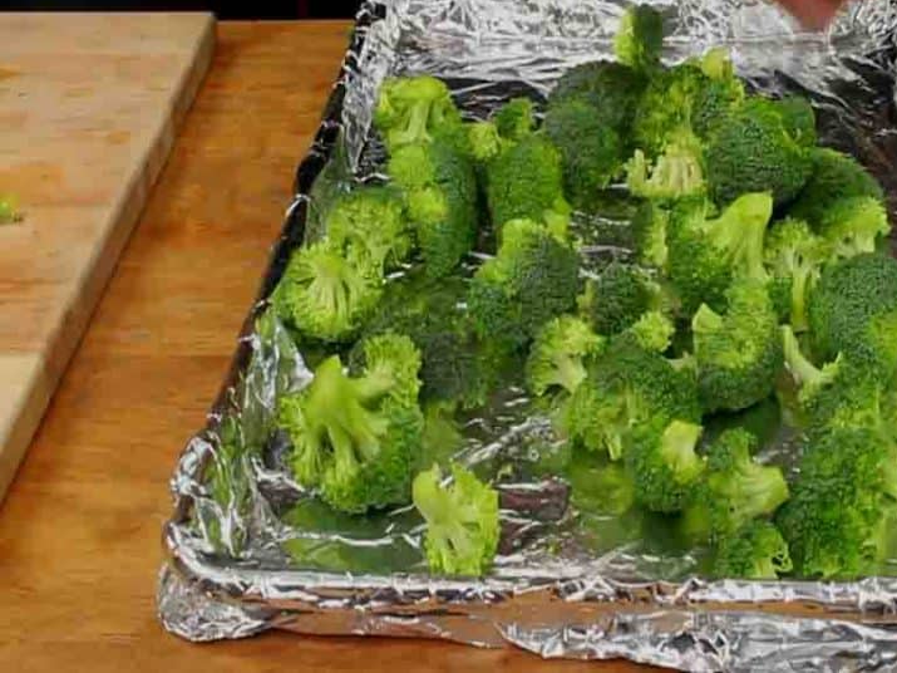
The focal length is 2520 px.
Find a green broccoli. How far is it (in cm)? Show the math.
Pixel: (358, 426)
Endpoints: (330, 505), (392, 335)
Size in the image = √((392 − 330)² + (505 − 335)²) = 181 px
Real size ≈ 6.8 cm
Distance = focal length × real size ÷ size in the image = 2520 × 6.8 ÷ 181 = 94.7 cm
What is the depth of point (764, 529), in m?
0.902
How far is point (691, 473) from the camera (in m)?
0.934
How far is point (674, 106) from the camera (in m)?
1.149
